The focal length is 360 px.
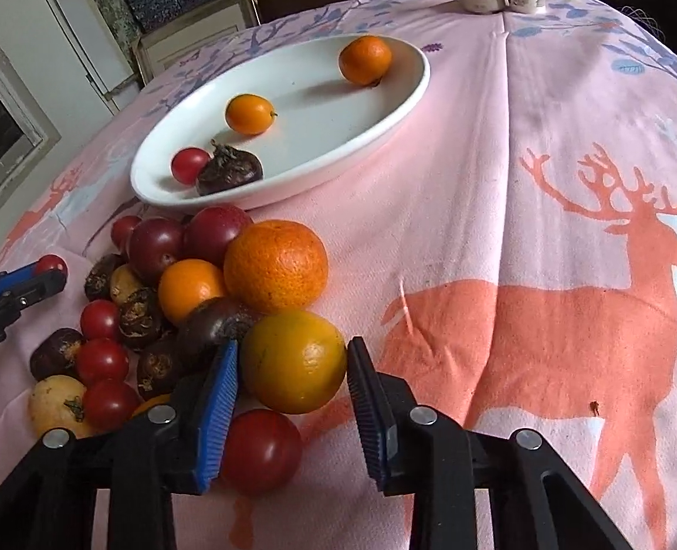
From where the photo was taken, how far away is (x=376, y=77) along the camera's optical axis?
26.2 cm

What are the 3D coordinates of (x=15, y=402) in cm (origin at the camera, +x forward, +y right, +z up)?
(16.5, -22.1, -9.6)

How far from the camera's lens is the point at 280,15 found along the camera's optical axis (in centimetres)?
107.6

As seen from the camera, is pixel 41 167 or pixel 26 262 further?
pixel 41 167

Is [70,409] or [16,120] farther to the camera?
[16,120]

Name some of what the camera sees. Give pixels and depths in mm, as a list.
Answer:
- yellow-orange citrus (292, 373): 112 mm
- pink deer tablecloth (585, 209): 151 mm

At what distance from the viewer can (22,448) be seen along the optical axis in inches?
5.45

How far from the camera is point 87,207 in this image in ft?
1.09

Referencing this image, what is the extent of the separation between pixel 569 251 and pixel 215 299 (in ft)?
0.52

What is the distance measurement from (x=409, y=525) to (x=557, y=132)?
225mm

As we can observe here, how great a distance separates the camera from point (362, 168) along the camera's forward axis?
0.22 metres

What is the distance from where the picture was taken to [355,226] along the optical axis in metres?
0.19

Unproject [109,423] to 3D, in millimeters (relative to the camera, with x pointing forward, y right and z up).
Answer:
(131, -102, -70)

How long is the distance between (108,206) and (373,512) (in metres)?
0.36

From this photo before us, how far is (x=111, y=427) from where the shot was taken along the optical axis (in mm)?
131

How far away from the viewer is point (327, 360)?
11.6 cm

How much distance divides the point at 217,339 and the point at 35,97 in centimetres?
152.1

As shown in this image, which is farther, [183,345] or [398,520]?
[183,345]
